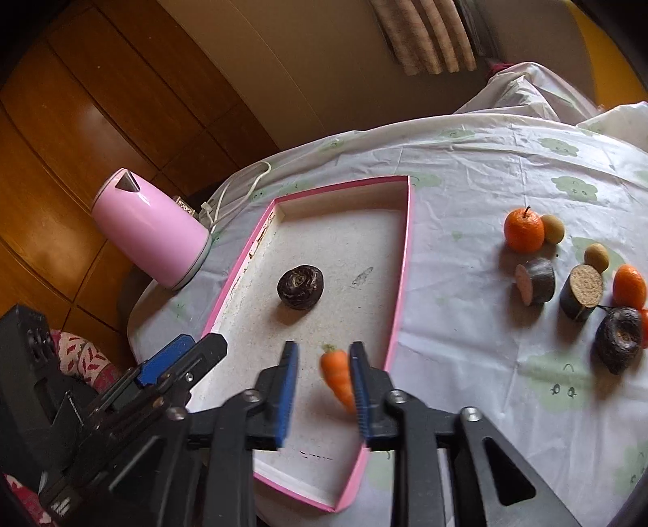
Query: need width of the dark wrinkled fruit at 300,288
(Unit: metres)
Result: My estimate is 0.043 metres.
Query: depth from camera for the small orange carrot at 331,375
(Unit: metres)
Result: 0.153 metres or so.
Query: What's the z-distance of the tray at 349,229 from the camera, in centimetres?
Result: The camera is 26.5 centimetres from the tray at 349,229.
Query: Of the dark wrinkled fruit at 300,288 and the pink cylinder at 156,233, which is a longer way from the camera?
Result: The pink cylinder is the more distant one.
